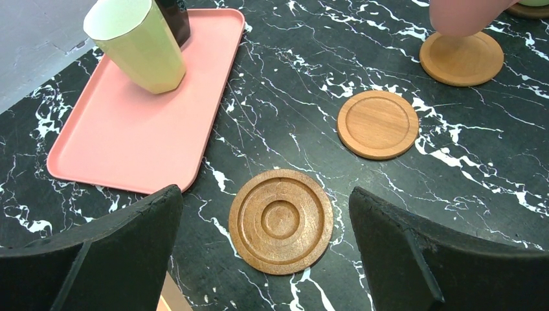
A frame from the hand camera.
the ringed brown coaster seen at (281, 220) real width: 10.7 centimetres
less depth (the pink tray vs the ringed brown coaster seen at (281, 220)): The ringed brown coaster
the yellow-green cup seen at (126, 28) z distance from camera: 29.7 centimetres
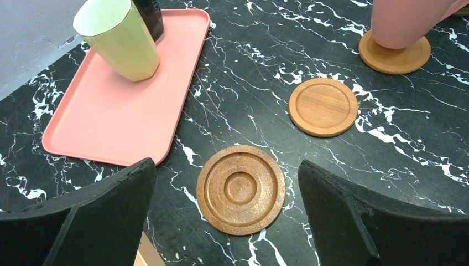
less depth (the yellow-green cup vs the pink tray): The yellow-green cup
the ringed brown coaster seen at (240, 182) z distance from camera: 29.9 centimetres
